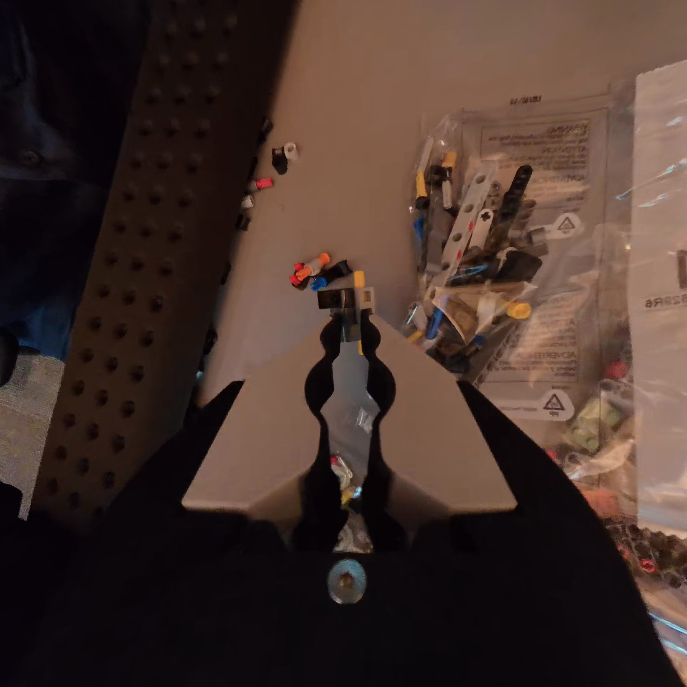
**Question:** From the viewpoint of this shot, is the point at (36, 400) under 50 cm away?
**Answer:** no

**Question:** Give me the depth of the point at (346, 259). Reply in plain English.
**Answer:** 20.8 cm.

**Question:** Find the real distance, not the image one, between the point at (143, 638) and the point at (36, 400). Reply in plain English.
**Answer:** I get 150.1 cm.

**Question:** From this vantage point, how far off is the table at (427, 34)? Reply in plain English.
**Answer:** Somewhere near 20.8 cm.

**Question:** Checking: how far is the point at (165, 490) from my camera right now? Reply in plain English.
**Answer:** Depth: 6.6 cm.

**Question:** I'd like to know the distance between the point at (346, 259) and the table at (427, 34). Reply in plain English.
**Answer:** roughly 14.7 cm

